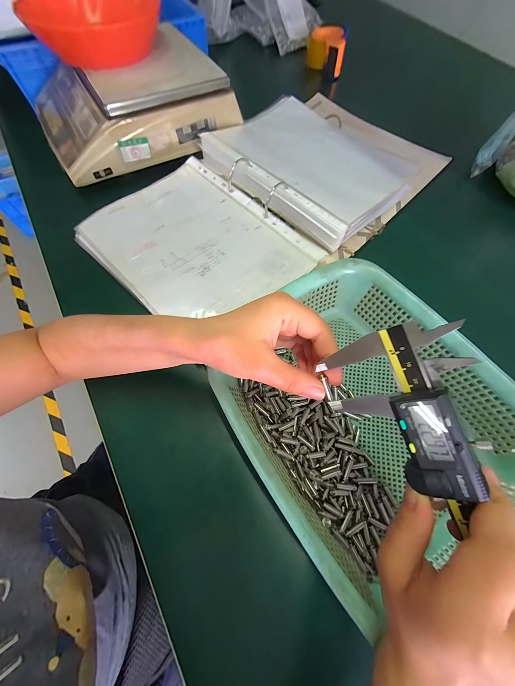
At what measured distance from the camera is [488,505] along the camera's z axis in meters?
0.124

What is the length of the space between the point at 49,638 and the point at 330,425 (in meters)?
0.267

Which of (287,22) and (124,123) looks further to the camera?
(287,22)

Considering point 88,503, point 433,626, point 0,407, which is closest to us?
point 433,626

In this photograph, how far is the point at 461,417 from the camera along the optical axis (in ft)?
0.874

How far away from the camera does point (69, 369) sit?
0.247 meters

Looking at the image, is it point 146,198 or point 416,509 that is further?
point 146,198

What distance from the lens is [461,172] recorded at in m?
0.481

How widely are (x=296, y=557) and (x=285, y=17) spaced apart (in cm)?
113.9

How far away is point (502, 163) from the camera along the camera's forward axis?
1.467 feet

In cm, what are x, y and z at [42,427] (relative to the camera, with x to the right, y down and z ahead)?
(-75.6, 29.6, 86.5)

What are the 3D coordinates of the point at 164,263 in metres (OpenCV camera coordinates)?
(-0.133, -0.114, 0.350)

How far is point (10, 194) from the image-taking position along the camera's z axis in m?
1.063

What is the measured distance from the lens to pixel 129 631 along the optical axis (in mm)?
278

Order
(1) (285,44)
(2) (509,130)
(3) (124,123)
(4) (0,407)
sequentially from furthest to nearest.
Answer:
(1) (285,44) → (2) (509,130) → (3) (124,123) → (4) (0,407)

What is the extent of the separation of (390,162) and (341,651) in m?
0.622

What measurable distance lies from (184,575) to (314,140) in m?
0.641

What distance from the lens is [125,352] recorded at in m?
0.220

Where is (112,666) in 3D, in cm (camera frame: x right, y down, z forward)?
(-15.2, 33.8, 25.7)

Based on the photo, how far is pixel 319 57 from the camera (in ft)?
1.975

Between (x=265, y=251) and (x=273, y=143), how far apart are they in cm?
23.6

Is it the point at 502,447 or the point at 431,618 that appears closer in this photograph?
the point at 431,618

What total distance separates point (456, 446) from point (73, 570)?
0.295 m
